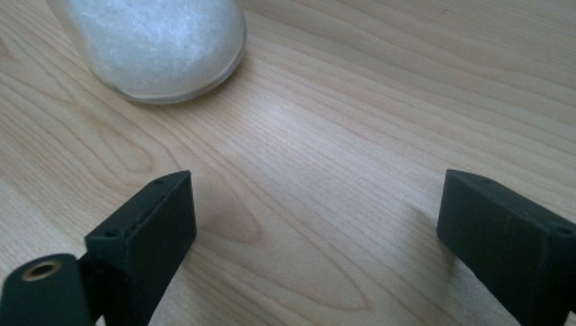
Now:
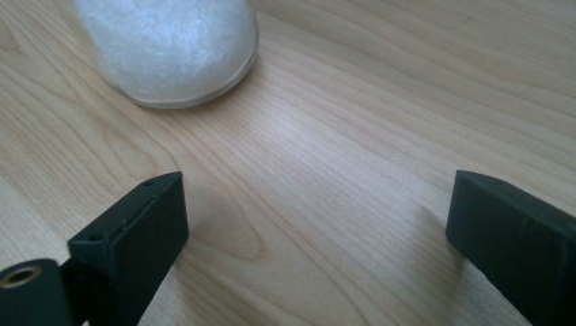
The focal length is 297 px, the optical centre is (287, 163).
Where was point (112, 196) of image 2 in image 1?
[110, 190]
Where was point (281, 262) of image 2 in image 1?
[279, 243]
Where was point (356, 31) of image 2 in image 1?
[340, 26]
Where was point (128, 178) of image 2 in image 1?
[125, 172]
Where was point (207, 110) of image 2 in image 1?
[199, 105]
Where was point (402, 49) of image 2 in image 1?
[384, 40]
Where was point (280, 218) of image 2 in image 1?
[275, 201]
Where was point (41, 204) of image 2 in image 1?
[40, 201]
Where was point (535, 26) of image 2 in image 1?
[507, 15]
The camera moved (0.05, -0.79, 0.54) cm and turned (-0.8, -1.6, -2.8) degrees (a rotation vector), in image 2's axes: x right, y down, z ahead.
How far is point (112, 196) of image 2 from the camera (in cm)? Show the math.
Same point in image 1: (110, 190)
Lens distortion: small
Without the rotation = (110, 190) rotated by (0.8, 1.6, 2.8) degrees = (120, 177)
Disparity in y = 177 - 196 = -19 px
Pixels from centre = 177 - 163 = 14 px
Depth = (focal length × move down - pixels from centre × move ahead) / disparity = (297 × (-0.79) - 14 × 0.54) / (-19) = (-234.63 - 7.56) / (-19) = -242.19 / (-19) = 12.7 cm
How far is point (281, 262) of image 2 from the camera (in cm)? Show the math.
Same point in image 1: (279, 243)
Lens distortion: small
Without the rotation = (279, 243) rotated by (0.8, 1.6, 2.8) degrees = (284, 238)
Disparity in y = 238 - 262 = -24 px
Pixels from centre = 238 - 163 = 75 px
Depth = (focal length × move down - pixels from centre × move ahead) / disparity = (297 × (-0.79) - 75 × 0.54) / (-24) = (-234.63 - 40.5) / (-24) = -275.13 / (-24) = 11.5 cm
